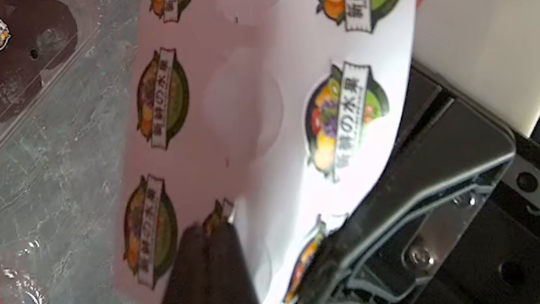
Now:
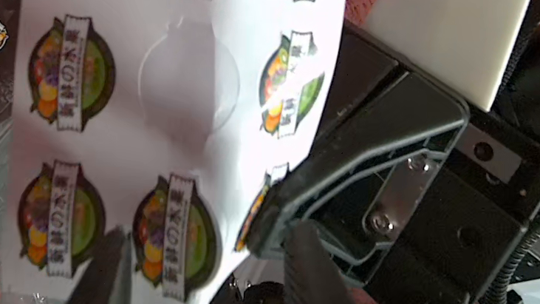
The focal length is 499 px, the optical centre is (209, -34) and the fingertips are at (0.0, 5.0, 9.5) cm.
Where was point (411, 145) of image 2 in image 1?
[463, 182]
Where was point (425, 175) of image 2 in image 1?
[469, 209]
